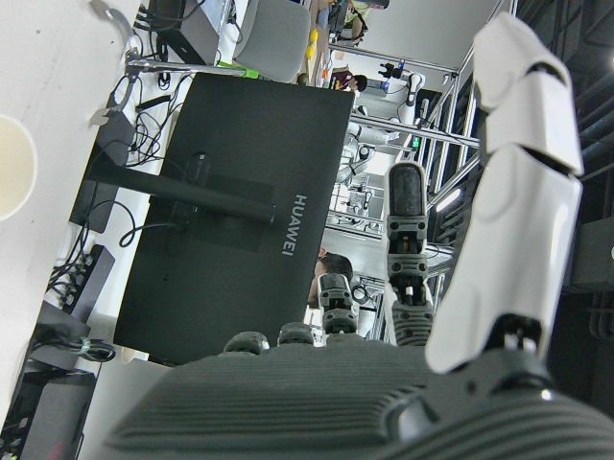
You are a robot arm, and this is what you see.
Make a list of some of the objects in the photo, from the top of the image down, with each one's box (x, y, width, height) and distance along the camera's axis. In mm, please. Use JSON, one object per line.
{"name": "gray chair", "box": [234, 0, 77, 82], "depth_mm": 1933}
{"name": "black cable", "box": [157, 72, 15, 19], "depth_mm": 940}
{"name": "black computer monitor", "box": [114, 75, 239, 288], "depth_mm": 750}
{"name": "white round object", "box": [0, 114, 37, 106], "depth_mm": 490}
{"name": "black cable", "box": [119, 222, 58, 25], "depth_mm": 935}
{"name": "black power strip", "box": [60, 245, 55, 78], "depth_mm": 801}
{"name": "black cable", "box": [32, 328, 84, 34], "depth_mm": 743}

